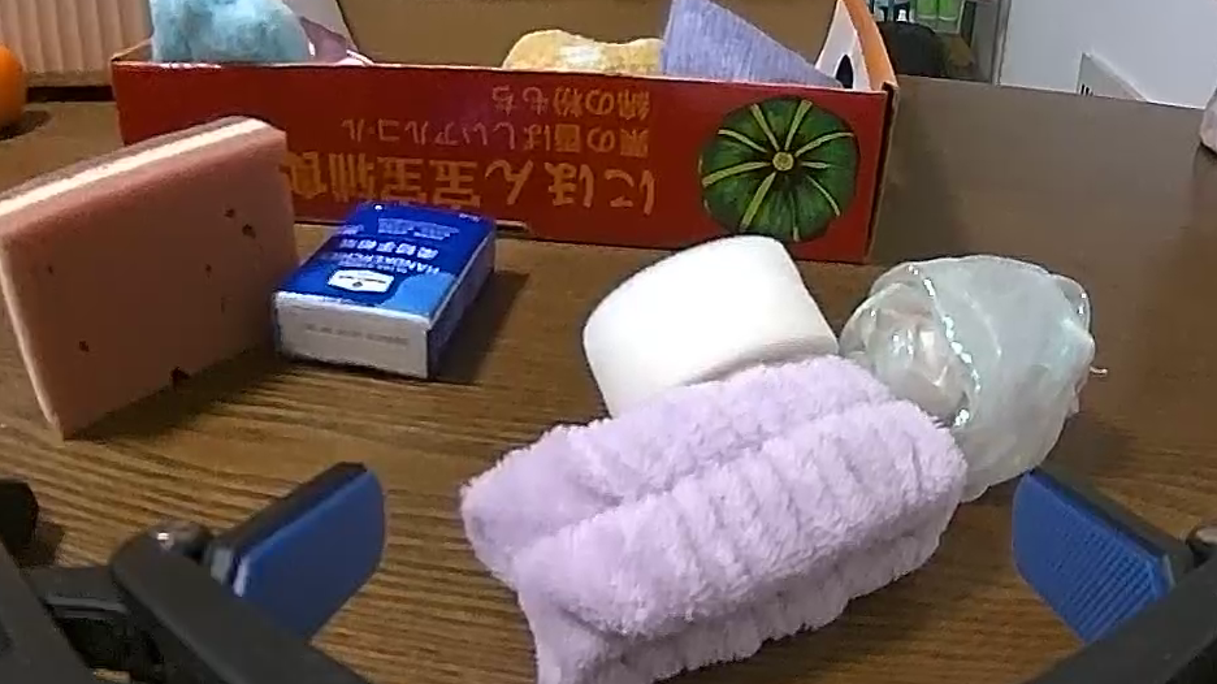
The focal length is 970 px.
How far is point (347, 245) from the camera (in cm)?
30.6
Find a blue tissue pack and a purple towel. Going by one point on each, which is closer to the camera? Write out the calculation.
Blue tissue pack: at (392, 284), depth ~ 28.6 cm
Purple towel: at (702, 524), depth ~ 17.9 cm
Depths: 17.9 < 28.6
Closer: purple towel
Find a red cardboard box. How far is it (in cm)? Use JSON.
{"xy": [602, 160], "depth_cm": 35.8}
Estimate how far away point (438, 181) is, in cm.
36.6
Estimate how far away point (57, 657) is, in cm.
5.8
